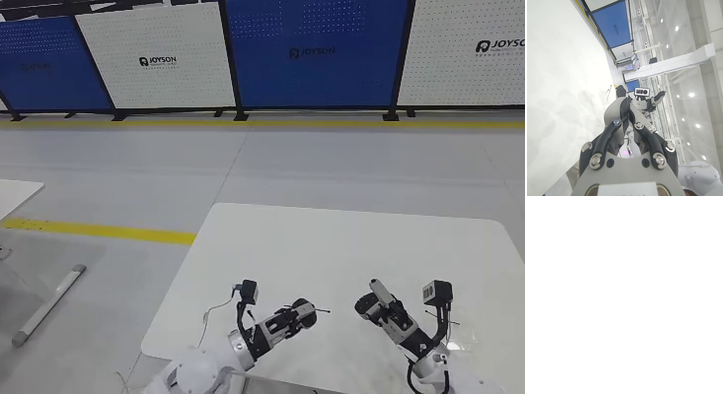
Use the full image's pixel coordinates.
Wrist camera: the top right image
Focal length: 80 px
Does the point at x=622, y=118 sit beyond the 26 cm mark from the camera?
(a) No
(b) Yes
a

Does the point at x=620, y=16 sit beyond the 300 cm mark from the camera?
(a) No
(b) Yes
a

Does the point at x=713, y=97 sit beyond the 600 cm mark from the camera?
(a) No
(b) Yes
a

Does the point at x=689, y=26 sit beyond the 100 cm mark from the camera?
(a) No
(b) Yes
b

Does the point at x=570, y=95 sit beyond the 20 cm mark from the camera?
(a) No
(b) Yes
b

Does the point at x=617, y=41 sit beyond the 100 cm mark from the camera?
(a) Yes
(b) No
a

